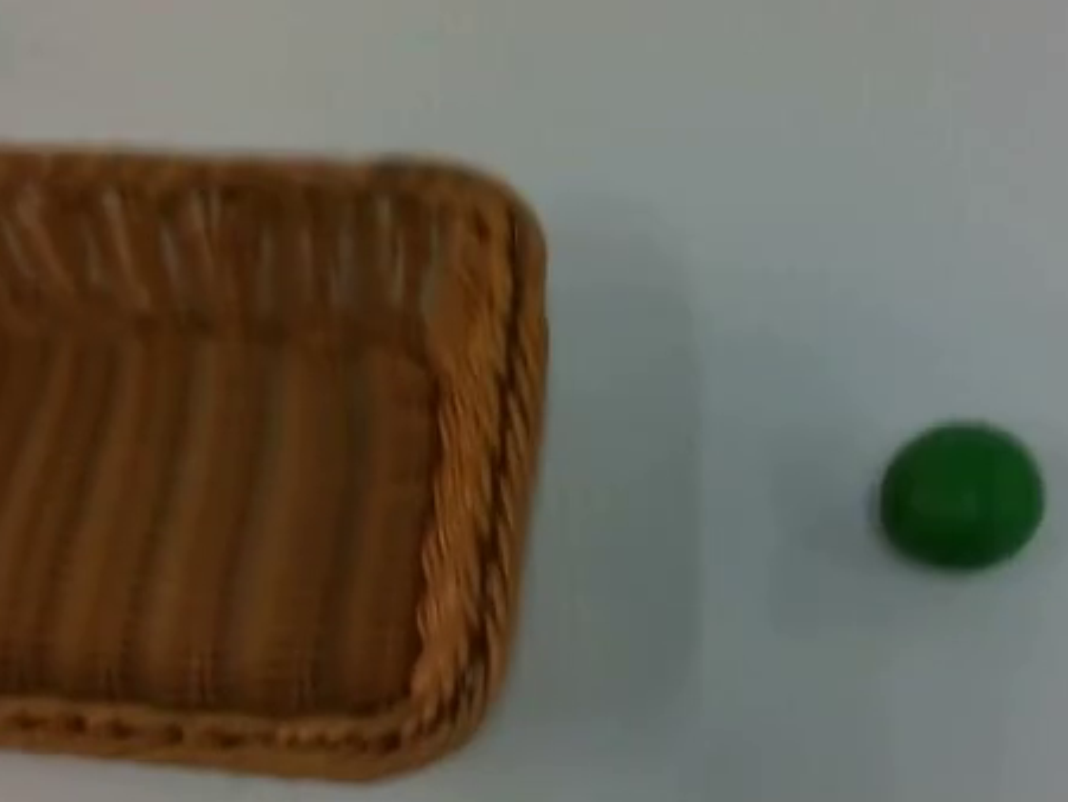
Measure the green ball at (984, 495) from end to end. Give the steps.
True span ≈ 4.2 cm
Endpoints: (881, 495), (1043, 495)
Apparent span = 1043 - 881 = 162 px
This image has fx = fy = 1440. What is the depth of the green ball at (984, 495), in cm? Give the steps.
Distance from the camera = focal length · true span / apparent span = 1440 · 4.2 / 162 = 37.3 cm
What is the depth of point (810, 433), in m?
0.444
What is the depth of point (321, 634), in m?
0.402
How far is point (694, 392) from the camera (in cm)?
45.2
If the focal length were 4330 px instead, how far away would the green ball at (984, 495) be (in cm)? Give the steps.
Distance from the camera = focal length · true span / apparent span = 4330 · 4.2 / 162 = 112.3 cm
